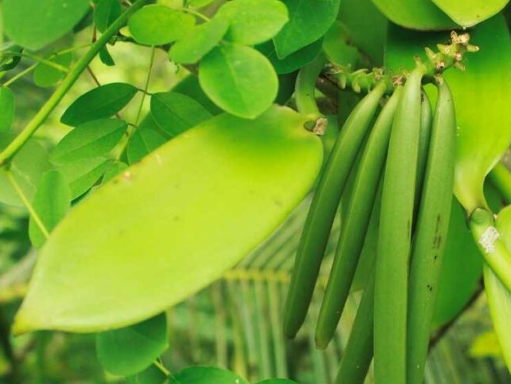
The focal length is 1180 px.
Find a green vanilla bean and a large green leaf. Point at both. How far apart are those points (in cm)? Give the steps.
Green vanilla bean: pixel (396, 289), depth ≈ 46.8 cm
Large green leaf: pixel (171, 224), depth ≈ 44.4 cm
Offset in the image plane ≈ 8.9 cm
Depth offset = 46.8 − 44.4 = 2.4 cm
Total distance = √(offset in the image plane² + depth offset²) = √(8.9² + 2.4²) = 9.2 cm
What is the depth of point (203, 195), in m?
0.45
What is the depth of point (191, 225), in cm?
44.5
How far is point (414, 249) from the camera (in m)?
0.48
